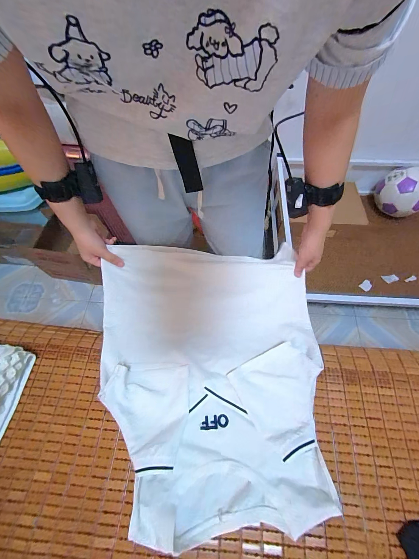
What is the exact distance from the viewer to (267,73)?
21.3cm

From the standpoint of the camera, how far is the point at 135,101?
29.0 centimetres

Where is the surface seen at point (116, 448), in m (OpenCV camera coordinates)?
(-0.166, 0.302, 0.427)

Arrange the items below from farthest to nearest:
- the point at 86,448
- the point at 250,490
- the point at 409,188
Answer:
1. the point at 409,188
2. the point at 86,448
3. the point at 250,490

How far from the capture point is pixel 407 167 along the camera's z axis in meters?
0.983

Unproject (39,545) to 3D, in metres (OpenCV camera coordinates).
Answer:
(-0.267, 0.419, 0.379)

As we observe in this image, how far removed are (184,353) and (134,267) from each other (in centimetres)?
22.0

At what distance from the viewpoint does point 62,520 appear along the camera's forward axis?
15.38 inches

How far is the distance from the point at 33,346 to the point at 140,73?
0.542 m

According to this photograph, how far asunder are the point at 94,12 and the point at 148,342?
0.463 meters

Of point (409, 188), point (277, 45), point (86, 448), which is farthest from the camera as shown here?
point (409, 188)

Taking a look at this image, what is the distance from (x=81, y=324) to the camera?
109.0 cm

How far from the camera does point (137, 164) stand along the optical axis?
395mm

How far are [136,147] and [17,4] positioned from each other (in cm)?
21.0

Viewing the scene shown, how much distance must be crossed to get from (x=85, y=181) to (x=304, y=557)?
705mm

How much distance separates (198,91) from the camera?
0.803 ft

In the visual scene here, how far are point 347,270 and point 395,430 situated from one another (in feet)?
2.655

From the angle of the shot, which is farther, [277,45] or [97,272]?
[97,272]

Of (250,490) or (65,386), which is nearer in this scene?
(250,490)

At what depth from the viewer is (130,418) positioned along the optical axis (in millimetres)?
427

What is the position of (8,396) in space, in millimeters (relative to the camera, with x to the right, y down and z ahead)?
(-375, 219, 450)

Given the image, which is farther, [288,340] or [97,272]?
[97,272]

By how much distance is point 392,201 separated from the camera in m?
1.039
